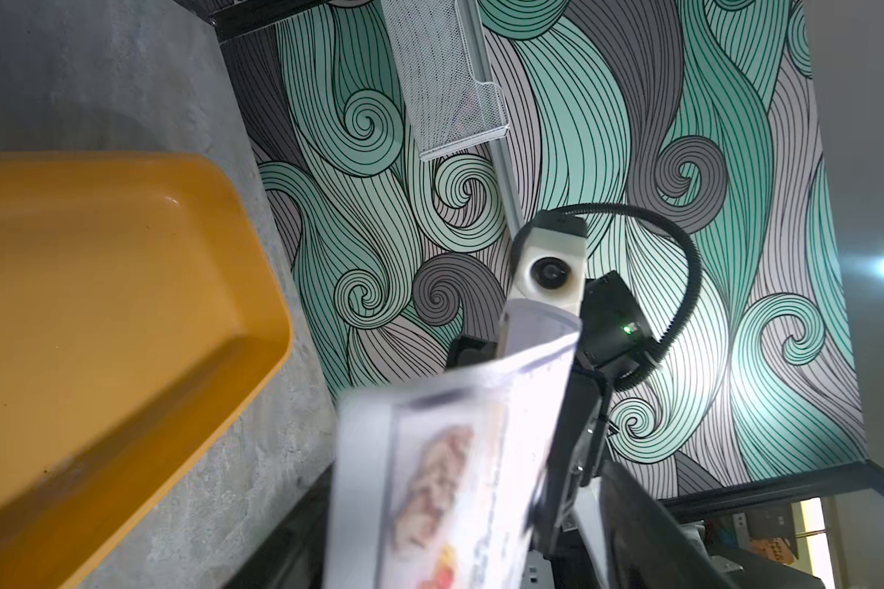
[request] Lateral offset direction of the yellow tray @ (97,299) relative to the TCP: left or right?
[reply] Looks like left.
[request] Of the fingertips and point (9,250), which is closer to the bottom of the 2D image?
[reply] The fingertips are closer to the bottom edge than point (9,250).
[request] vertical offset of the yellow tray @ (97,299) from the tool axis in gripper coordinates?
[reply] Move the gripper 94 mm down.
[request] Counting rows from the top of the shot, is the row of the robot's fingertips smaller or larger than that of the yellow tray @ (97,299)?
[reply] The row number is larger for the robot's fingertips.
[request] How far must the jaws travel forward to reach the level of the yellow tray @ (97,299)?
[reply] Something like 232 mm.
